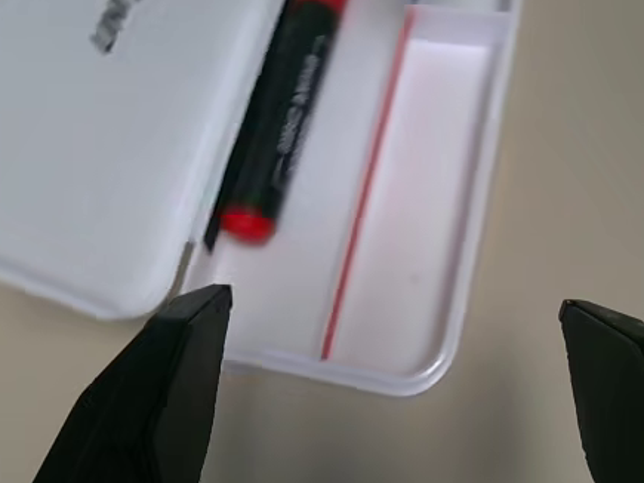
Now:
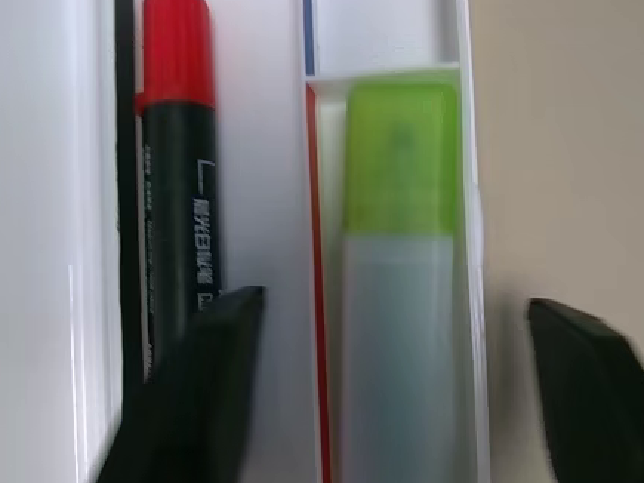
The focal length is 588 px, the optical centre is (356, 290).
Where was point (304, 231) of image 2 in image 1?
[376, 104]
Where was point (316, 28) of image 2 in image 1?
out of view
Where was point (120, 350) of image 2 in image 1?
[229, 134]
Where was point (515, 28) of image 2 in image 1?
[549, 27]
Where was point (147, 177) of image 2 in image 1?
[286, 40]
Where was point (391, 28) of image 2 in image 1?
[469, 7]
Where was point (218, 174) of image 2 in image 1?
[329, 60]
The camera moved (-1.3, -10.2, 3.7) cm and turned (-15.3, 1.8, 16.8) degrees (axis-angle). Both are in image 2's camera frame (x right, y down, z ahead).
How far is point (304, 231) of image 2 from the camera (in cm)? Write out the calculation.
Same point in image 1: (376, 104)
Lens distortion: small
With the camera's turn undone = (376, 104) rotated by (15.3, -1.8, -16.8) degrees = (272, -82)
Parallax in y = -82 - 231 = -313 px
Pixels from centre = -82 - 290 = -372 px
Depth = (focal length * move down - pixels from centre * move ahead) / parallax = (588 * (-10.2) - (-372) * 3.7) / (-313) = (-5997.6 - (-1376.4)) / (-313) = -4621.2 / (-313) = 14.8 cm
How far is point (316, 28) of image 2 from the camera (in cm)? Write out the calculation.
Same point in image 1: out of view, so can't triangulate
Estimated depth ~ 14.8 cm
